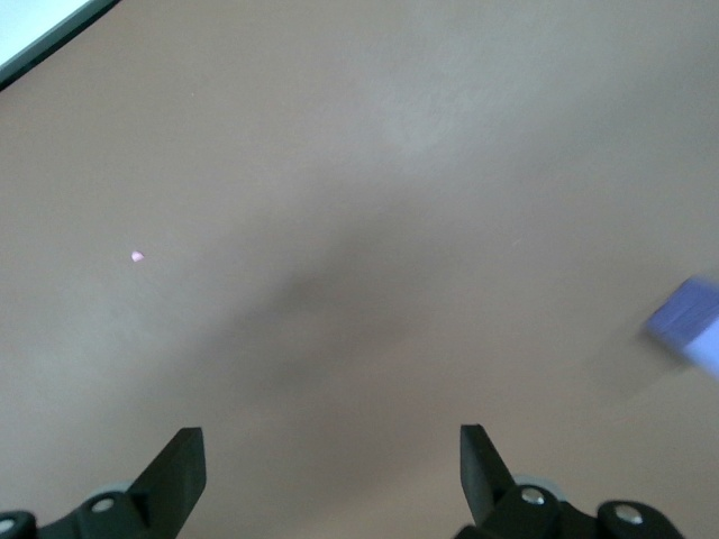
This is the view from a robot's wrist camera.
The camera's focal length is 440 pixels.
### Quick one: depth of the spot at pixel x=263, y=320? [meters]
0.427 m

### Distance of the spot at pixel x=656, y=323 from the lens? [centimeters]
39.5 cm

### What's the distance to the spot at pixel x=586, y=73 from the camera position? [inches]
14.2 in

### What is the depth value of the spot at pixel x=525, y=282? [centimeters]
40.4 cm

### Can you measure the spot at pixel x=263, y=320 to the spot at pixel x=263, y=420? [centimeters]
11.1 cm

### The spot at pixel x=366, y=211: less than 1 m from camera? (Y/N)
Y

